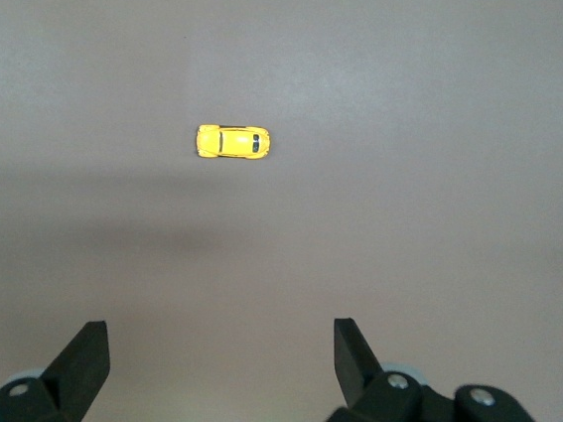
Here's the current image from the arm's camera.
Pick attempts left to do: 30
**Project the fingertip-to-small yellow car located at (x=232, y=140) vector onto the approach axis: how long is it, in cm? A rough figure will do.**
About 38 centimeters along the axis.

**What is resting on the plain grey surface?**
A small yellow toy car is on the grey surface.

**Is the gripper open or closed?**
The gripper is open, with its two fingers wide apart.

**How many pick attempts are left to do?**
30 pick attempts

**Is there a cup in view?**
No, there is no cup in view.

